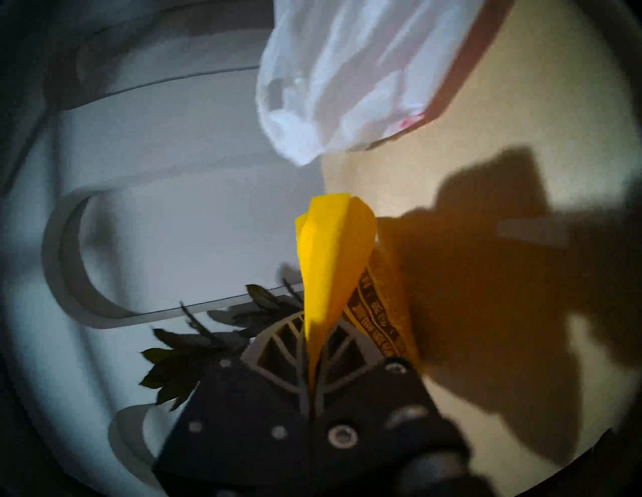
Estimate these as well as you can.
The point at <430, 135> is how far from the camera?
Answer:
Seen from the camera, the point at <430, 135> lies at a depth of 17.3 centimetres.
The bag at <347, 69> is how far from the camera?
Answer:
Seen from the camera, the bag at <347, 69> lies at a depth of 13.6 centimetres.
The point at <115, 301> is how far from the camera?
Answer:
Seen from the camera, the point at <115, 301> lies at a depth of 133.9 centimetres.
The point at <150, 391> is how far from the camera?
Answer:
Seen from the camera, the point at <150, 391> lies at a depth of 121.4 centimetres.
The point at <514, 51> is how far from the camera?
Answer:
Seen from the camera, the point at <514, 51> lies at a depth of 9.2 centimetres.
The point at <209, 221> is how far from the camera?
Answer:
Seen from the camera, the point at <209, 221> lies at a depth of 143.7 centimetres.
